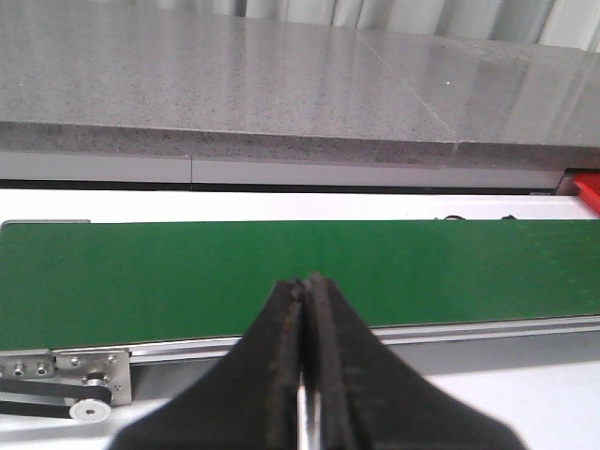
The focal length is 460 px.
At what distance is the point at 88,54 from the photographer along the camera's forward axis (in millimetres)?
767

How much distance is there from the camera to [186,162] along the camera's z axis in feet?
2.058

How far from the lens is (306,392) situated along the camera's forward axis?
0.356 ft

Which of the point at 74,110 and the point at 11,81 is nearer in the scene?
the point at 74,110

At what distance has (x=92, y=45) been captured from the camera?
2.643 ft

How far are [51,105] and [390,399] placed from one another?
2.109 feet

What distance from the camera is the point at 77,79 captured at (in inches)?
26.56

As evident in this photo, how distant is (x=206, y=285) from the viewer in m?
0.403

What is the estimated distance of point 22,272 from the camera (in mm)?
390

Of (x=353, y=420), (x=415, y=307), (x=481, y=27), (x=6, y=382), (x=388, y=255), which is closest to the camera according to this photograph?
(x=353, y=420)

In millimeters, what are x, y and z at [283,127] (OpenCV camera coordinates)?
(-24, -107, 636)

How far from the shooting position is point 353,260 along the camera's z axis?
45.5 centimetres

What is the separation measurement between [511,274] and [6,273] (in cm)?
46.4

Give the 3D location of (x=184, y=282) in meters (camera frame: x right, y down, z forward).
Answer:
(-0.102, 0.069, 0.403)

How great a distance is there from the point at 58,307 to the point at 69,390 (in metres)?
0.068

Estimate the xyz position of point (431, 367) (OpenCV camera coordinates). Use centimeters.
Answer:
(12.6, 15.8, 44.7)

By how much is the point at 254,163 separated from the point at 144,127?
151mm

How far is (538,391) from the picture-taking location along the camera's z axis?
438 millimetres

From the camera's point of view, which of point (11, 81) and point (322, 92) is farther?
point (322, 92)

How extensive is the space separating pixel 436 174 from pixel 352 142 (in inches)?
6.16

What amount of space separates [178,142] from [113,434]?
36.3 cm

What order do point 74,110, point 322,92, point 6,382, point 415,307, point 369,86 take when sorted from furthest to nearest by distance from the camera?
point 369,86 → point 322,92 → point 74,110 → point 415,307 → point 6,382

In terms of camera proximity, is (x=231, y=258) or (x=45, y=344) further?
(x=231, y=258)
